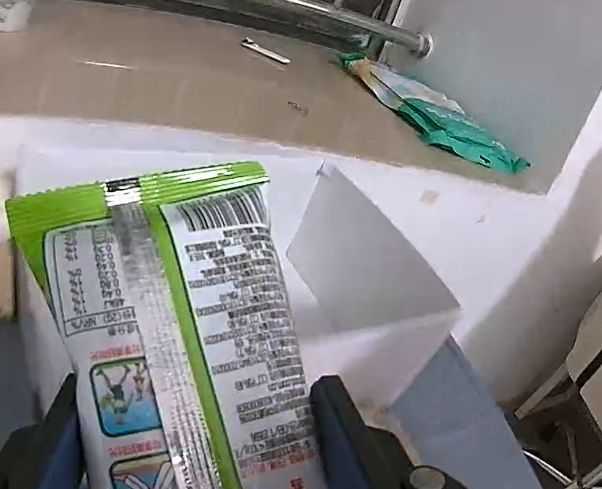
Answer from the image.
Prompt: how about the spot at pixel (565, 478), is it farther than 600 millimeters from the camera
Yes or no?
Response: yes

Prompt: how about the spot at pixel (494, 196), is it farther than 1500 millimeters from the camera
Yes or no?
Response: no

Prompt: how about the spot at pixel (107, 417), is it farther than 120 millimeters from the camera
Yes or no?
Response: no

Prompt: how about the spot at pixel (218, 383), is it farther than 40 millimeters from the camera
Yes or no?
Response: yes

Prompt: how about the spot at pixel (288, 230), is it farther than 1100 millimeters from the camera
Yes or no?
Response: no

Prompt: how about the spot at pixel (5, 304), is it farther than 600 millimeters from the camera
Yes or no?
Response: no

